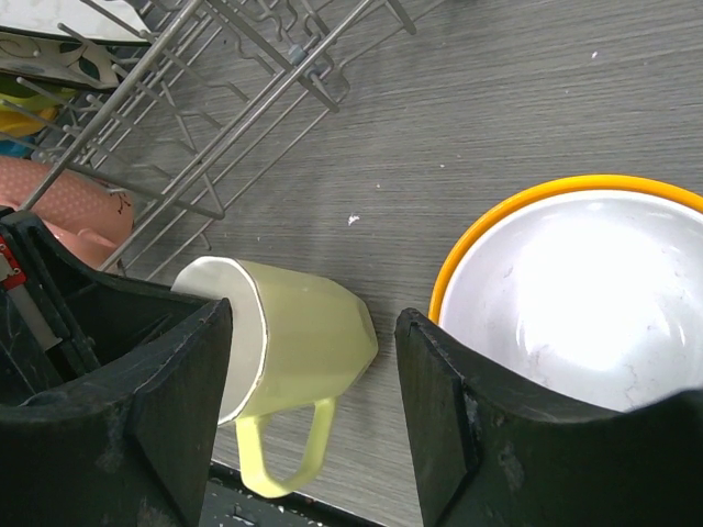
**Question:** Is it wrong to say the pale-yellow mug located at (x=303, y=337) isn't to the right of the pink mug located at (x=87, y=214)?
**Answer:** Yes.

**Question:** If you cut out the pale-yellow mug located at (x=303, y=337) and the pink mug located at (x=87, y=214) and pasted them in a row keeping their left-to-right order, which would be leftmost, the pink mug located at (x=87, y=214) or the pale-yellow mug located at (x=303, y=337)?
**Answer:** The pink mug.

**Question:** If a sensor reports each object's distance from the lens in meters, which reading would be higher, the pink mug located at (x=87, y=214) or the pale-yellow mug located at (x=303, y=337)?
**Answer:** The pink mug.

